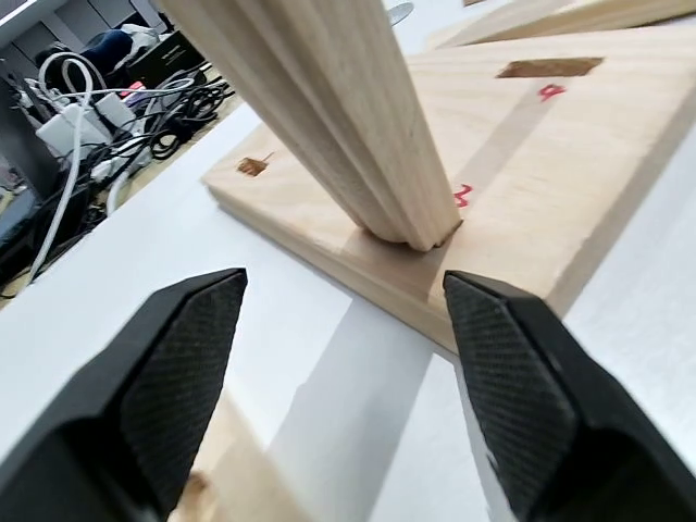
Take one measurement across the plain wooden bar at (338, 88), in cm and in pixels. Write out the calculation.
Physical size ≈ 3.7 cm
Edge pixels: (282, 139), (395, 38)
Size in the image = sqrt((395 - 282)^2 + (139 - 38)^2) = 152 px
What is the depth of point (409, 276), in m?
0.11
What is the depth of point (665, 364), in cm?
8.9
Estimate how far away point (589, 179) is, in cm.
10.7
